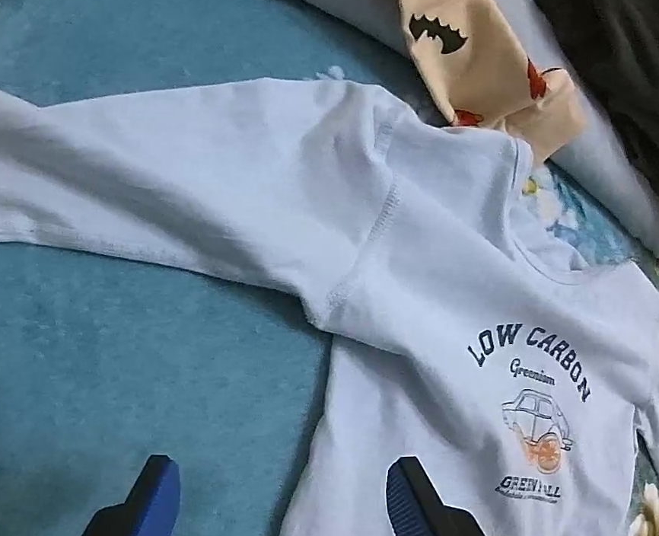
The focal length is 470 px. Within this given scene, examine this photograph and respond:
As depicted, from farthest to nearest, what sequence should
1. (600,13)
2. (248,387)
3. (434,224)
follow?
(600,13)
(434,224)
(248,387)

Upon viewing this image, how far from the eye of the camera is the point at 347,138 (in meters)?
0.239

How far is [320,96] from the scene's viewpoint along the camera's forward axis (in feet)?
0.796

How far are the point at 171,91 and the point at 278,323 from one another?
4.79 inches

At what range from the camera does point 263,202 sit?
208 mm

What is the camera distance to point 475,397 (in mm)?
241

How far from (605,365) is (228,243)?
298mm

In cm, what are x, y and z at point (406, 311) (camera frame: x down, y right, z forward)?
(2.1, 3.8, 22.6)

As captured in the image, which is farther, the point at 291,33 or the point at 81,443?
the point at 291,33

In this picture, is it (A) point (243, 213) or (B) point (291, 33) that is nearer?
(A) point (243, 213)

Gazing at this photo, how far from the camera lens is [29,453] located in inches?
5.53

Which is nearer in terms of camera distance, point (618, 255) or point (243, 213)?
point (243, 213)

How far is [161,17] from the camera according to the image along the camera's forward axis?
0.212 meters

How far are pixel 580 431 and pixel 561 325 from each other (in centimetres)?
8.1

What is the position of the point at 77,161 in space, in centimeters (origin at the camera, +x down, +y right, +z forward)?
(-4.8, -10.4, 17.3)

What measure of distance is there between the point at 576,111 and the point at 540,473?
0.239m

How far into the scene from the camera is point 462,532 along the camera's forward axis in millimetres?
80

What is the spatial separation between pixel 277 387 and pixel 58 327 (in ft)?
0.314

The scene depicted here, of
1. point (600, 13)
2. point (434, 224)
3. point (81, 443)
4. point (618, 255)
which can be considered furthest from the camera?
point (618, 255)

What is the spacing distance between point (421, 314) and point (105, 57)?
0.203 metres

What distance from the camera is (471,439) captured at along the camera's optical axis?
0.236 metres

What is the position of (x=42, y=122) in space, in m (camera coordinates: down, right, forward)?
(-0.067, -0.120, 0.167)

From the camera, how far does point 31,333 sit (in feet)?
0.500
